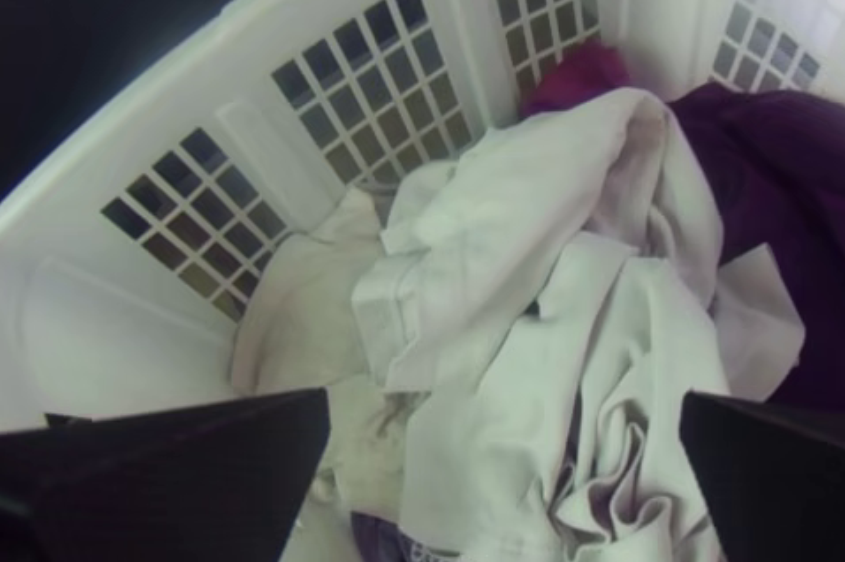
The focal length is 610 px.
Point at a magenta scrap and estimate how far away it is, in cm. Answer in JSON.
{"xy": [580, 76], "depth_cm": 43.7}
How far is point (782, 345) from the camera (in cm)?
30.9
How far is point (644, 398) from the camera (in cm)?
26.7
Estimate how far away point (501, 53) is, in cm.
40.8
